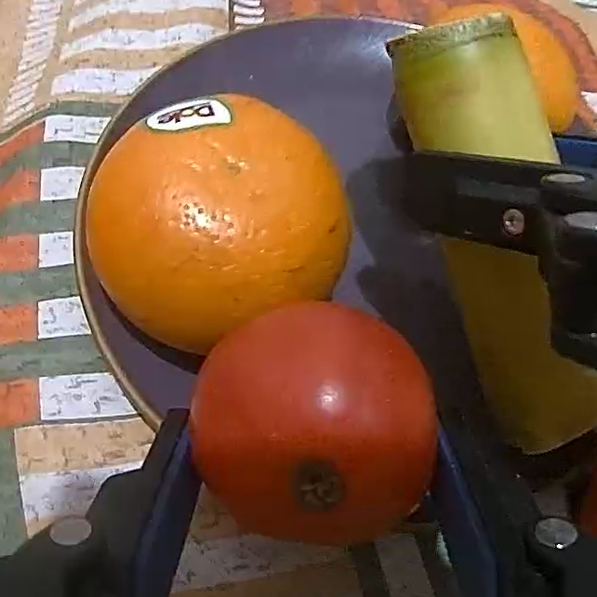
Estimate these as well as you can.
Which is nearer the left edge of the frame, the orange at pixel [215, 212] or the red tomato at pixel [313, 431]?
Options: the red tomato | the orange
the orange
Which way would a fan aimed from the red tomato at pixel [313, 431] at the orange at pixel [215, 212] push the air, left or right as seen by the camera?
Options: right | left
left
